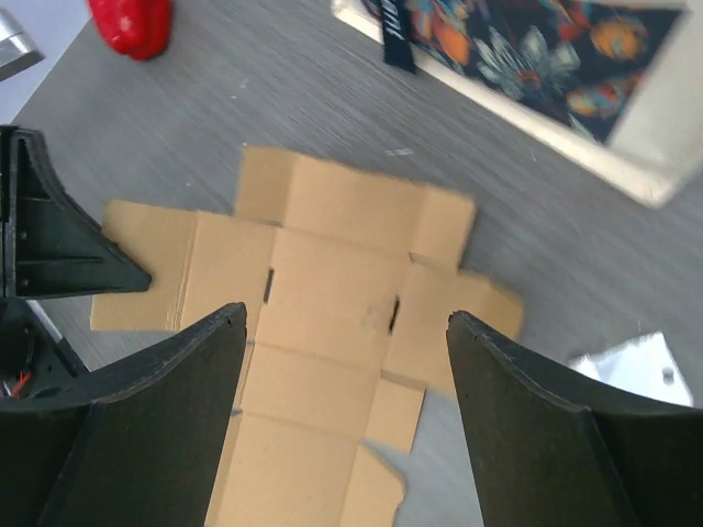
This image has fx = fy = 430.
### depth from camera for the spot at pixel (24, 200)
0.255m

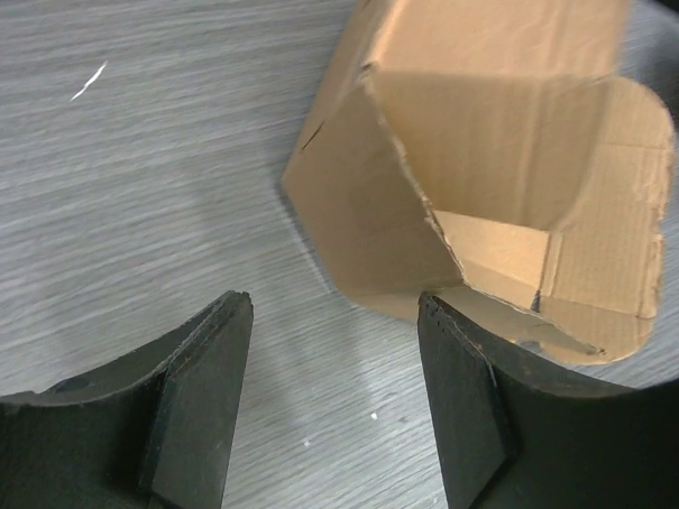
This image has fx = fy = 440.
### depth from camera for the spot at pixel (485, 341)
0.098m

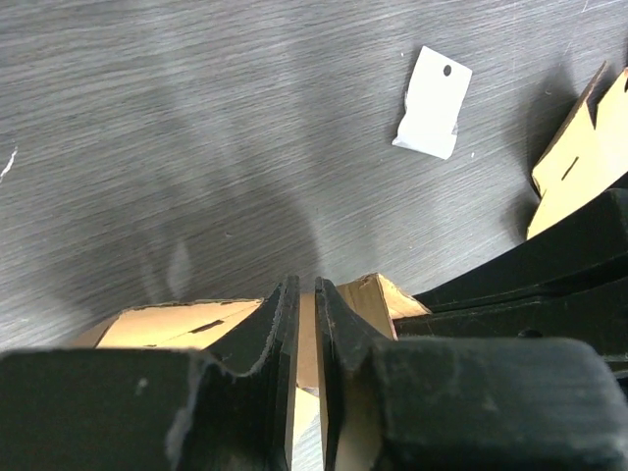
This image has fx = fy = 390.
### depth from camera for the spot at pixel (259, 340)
0.083m

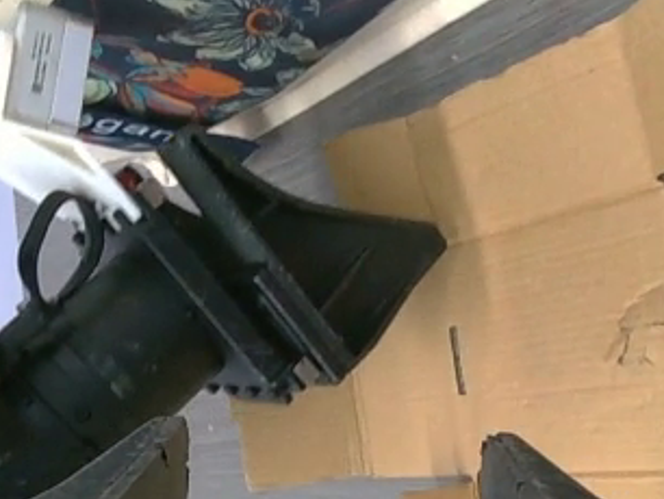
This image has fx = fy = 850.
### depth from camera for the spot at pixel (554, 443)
0.325m

